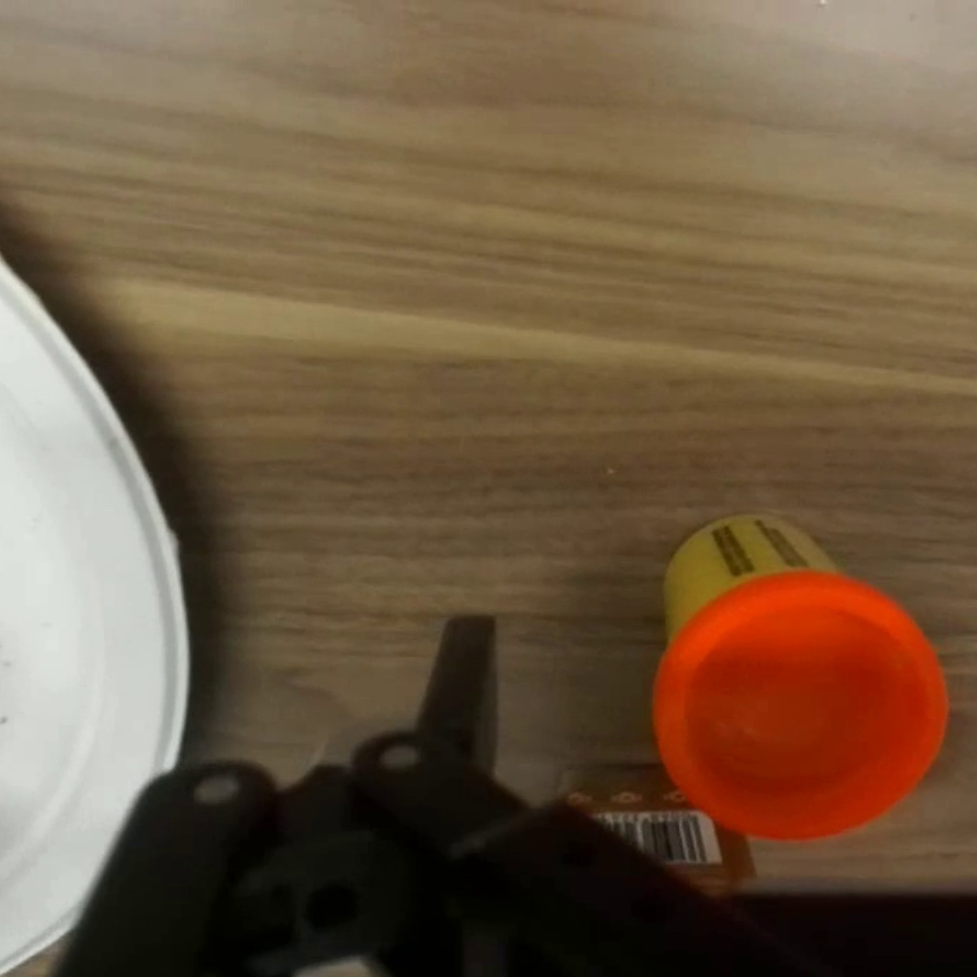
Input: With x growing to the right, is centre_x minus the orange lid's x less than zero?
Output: yes
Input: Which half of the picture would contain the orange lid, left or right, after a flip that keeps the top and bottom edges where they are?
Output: left
